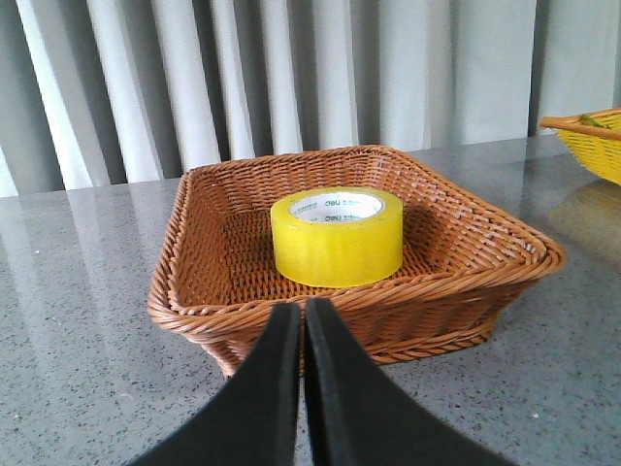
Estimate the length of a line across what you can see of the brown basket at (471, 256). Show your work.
True span ~ 24.1 cm
Edges: (155, 270), (552, 241)
Span in the image = sqrt((552 - 155)**2 + (270 - 241)**2) = 398 px
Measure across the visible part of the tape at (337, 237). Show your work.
True span ~ 10.3 cm
Edges: (273, 236), (402, 236)
Span in the image = 402 - 273 = 129 px
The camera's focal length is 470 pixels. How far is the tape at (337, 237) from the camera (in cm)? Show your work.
Depth = focal length * true span / span in the image = 470 * 10.3 / 129 = 37.5 cm
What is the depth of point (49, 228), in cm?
57.1
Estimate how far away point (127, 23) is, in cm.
66.8
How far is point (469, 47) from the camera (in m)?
0.751
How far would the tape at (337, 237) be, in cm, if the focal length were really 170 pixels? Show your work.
Depth = focal length * true span / span in the image = 170 * 10.3 / 129 = 13.6 cm
